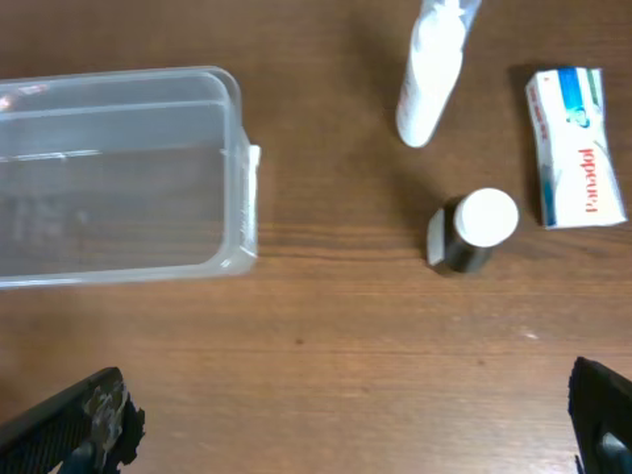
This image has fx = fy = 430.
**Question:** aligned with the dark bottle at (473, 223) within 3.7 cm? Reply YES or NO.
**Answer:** NO.

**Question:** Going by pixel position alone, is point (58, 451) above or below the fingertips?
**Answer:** In the photo, point (58, 451) is below the fingertips.

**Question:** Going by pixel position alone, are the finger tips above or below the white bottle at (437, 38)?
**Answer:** The finger tips appear below the white bottle at (437, 38) in the frame.

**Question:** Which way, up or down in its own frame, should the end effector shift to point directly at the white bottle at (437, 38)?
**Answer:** It's up.

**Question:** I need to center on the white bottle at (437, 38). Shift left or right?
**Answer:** Right, judging by the image.

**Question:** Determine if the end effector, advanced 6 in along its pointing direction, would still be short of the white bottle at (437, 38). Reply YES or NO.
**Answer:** YES.

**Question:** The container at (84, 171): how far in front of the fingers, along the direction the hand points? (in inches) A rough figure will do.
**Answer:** Approx. 11 in.

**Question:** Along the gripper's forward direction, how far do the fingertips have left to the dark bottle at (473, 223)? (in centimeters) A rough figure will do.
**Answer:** Close to 14 cm.

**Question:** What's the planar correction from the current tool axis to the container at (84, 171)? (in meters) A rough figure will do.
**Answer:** Shift 0.22 m left and 0.03 m down.

